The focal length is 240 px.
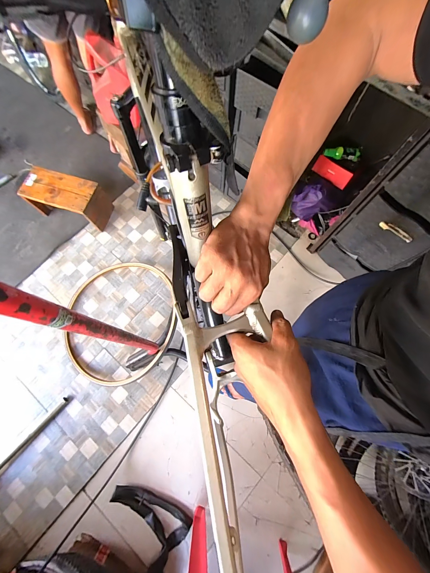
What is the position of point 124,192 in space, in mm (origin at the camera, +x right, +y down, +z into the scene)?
(-586, -606, 1538)

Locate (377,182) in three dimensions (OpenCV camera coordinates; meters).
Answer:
(0.574, -0.369, 0.842)

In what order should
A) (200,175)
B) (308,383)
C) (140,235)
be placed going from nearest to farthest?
(200,175)
(308,383)
(140,235)

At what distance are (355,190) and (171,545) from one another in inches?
74.12

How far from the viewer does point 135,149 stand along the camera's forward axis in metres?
0.740

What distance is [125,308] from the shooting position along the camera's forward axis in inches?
52.19

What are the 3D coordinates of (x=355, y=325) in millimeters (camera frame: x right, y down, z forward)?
(262, 74, 445)

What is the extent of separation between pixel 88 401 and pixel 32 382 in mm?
333

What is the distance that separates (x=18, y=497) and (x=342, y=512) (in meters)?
1.515

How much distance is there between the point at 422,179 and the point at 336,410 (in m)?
0.717

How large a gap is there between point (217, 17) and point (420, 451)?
55.7cm

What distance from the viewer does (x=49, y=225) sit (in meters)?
1.434

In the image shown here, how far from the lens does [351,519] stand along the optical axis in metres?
0.193

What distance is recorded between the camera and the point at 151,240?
4.731ft

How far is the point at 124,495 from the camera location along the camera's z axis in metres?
1.076

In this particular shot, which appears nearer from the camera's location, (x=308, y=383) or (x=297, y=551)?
(x=308, y=383)

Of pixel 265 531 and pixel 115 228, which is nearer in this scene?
pixel 265 531

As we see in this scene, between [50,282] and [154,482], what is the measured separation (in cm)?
118.0

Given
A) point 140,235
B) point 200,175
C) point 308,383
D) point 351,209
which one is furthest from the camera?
point 140,235

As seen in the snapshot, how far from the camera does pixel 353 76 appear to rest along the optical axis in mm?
245

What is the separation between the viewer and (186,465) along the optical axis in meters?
1.144

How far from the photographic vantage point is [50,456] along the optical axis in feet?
3.642

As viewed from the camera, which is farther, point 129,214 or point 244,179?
point 129,214
